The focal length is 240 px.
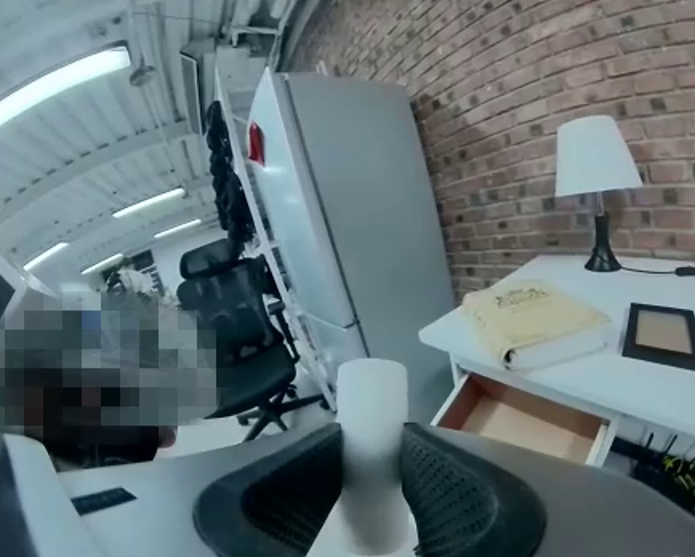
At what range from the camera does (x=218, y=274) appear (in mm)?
1391

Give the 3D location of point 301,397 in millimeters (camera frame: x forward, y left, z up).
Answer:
(1510, 322, -792)

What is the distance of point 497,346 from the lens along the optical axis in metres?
0.269

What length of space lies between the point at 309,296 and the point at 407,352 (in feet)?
1.484

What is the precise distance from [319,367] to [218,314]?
26.62 inches

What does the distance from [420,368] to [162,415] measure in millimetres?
969

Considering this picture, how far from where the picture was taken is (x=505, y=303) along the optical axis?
354 millimetres

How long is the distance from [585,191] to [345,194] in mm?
643

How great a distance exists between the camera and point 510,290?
387 millimetres

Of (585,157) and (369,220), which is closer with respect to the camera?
(585,157)

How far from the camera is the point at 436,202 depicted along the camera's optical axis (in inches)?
40.19

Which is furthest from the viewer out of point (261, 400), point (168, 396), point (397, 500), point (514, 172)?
point (261, 400)

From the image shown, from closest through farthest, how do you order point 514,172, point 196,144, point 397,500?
point 397,500 → point 514,172 → point 196,144

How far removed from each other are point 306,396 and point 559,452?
1477 mm

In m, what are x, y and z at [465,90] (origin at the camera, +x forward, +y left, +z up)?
(0.712, -0.401, 0.700)

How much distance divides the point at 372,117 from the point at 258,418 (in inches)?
66.17

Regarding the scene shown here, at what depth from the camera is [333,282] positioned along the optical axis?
2.465 feet

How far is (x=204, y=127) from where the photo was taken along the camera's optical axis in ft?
7.722

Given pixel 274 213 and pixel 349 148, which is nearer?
pixel 349 148

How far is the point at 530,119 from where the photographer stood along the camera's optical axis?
0.564 m

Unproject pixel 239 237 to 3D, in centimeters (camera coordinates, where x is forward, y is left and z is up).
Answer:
(157.4, 71.8, 27.7)

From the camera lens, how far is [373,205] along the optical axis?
807 millimetres

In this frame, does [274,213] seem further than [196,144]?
No
